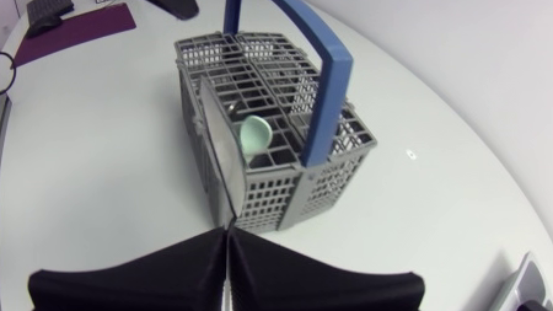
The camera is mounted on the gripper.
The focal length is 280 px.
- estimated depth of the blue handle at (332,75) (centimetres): 15.9
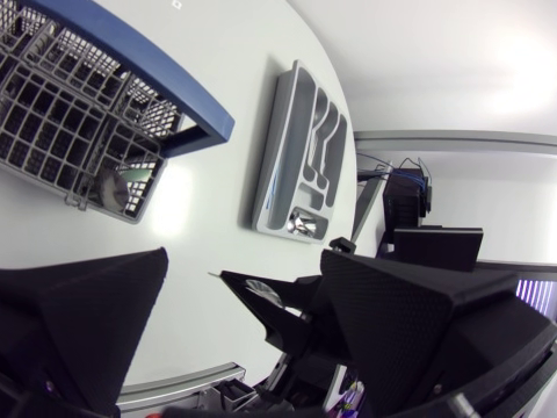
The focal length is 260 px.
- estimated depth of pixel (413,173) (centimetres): 129.9
